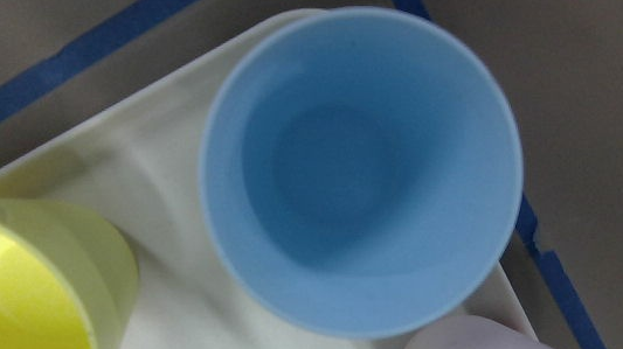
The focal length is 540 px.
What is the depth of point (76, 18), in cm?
18.4
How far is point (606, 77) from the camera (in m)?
0.22
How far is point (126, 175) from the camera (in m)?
0.19
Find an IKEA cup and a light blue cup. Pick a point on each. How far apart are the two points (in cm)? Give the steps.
IKEA cup: at (62, 265), depth ≈ 12.3 cm
Light blue cup: at (362, 168), depth ≈ 20.0 cm
Offset across the image ≈ 7.6 cm
Depth offset = 20.0 - 12.3 = 7.7 cm
Distance = √(offset across the image² + depth offset²) = √(7.6² + 7.7²) = 10.8 cm
